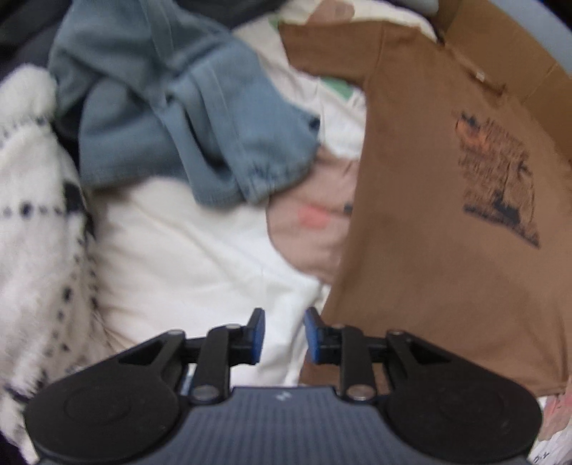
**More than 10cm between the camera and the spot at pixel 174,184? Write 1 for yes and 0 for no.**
1

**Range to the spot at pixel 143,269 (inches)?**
9.9in

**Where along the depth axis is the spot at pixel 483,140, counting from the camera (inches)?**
12.9in

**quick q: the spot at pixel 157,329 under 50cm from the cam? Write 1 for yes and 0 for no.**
1

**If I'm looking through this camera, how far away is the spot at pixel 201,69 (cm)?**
21.6cm

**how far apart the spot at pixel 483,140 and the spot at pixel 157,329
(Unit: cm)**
55.4cm

